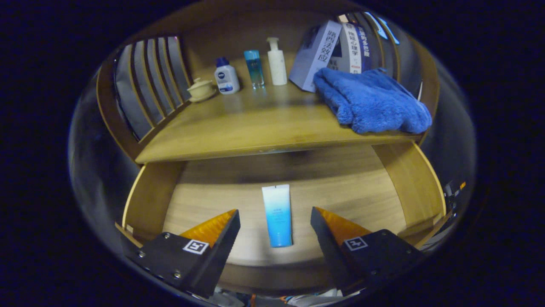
Q: Which sits closer to the camera, the blue fluffy towel at pixel [372, 102] or the small pale lidded cup at pixel [200, 89], in this frame?
A: Looks like the blue fluffy towel.
Q: distance from the blue fluffy towel at pixel [372, 102] to the squat white bottle at pixel [226, 76] (m)?
A: My estimate is 0.35 metres.
Q: Compared with the tabletop at pixel [255, 128], is the squat white bottle at pixel [226, 76] closer to the camera?
A: No.
Q: In this picture, how far from the camera is the taller white pump bottle at pixel [276, 62] (m)?
A: Maybe 0.29 metres.
